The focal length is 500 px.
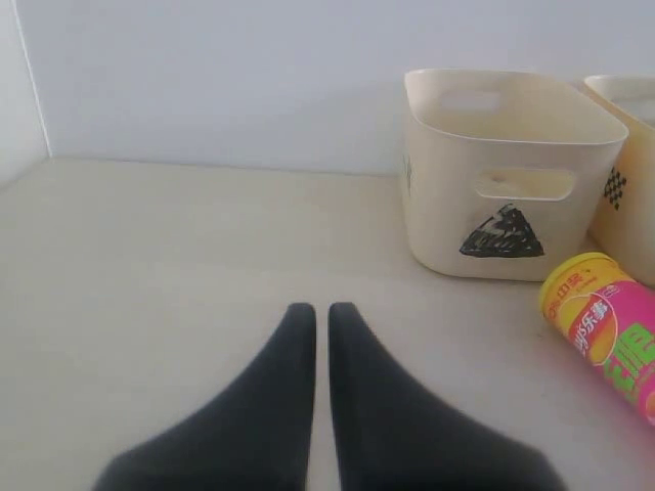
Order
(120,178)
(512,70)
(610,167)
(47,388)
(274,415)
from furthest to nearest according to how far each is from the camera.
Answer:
(120,178)
(512,70)
(610,167)
(47,388)
(274,415)

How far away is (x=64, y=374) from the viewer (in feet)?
1.221

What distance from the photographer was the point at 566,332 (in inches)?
14.97

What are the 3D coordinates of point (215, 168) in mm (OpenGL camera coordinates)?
(-155, 77, -711)

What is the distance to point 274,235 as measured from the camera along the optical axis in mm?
552

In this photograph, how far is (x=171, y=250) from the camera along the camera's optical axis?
0.523 metres

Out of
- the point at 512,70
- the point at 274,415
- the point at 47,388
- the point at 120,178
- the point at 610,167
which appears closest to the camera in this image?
the point at 274,415

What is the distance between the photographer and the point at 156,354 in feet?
1.287

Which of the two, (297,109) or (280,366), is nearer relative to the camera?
(280,366)

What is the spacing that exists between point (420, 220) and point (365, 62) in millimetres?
236

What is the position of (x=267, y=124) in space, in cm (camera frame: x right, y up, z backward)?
(-7.7, 13.1, -67.1)

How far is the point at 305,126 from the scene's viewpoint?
668 mm

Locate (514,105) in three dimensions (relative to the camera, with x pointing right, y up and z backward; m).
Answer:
(0.228, 0.141, -0.612)

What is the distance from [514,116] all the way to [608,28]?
13.4cm

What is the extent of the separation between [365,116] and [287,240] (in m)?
0.214

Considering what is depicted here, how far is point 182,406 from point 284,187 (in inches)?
14.20

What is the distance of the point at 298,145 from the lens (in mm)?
684

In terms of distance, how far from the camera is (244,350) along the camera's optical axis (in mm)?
398

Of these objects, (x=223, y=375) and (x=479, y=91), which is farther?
(x=479, y=91)

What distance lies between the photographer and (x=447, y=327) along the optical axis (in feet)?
1.400

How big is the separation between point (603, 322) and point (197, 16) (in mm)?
532

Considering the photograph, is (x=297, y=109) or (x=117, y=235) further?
(x=297, y=109)

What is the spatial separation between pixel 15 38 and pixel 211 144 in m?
0.264
